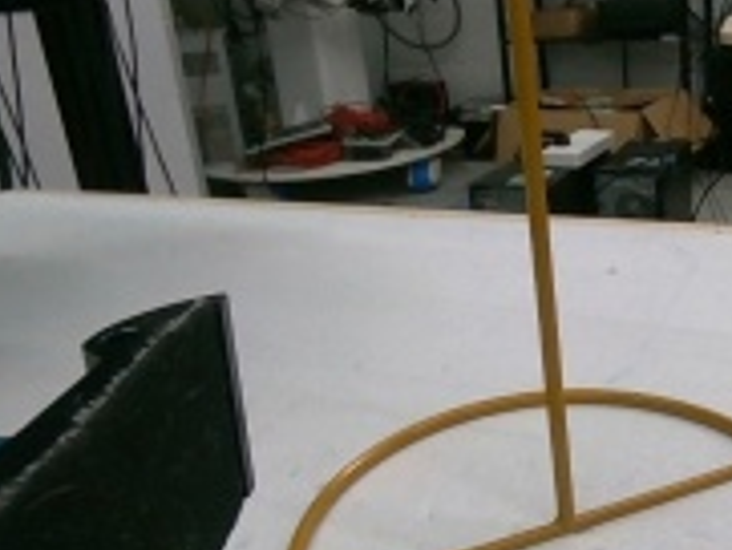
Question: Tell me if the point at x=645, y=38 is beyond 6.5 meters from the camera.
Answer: No.

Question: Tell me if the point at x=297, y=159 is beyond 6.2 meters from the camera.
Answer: No.

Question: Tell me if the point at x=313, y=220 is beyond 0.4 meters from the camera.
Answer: Yes.

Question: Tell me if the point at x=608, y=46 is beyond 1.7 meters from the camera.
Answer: Yes.

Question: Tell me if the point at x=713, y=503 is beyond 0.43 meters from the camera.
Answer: No.

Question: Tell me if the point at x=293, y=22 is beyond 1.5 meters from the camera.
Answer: Yes.

